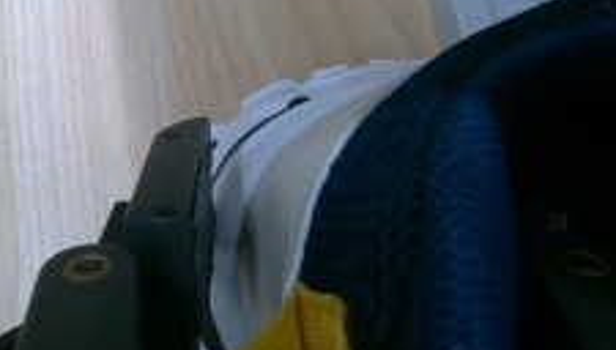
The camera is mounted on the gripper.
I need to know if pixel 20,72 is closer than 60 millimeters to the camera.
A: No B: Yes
A
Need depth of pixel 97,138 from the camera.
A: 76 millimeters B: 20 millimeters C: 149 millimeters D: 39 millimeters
C
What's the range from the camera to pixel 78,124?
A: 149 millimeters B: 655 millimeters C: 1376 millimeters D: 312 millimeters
A
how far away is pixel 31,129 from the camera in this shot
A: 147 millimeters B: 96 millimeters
A
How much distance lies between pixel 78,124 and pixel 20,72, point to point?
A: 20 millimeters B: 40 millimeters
A
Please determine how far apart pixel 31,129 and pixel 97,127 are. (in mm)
17 millimeters
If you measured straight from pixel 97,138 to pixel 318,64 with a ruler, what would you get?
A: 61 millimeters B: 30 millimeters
A
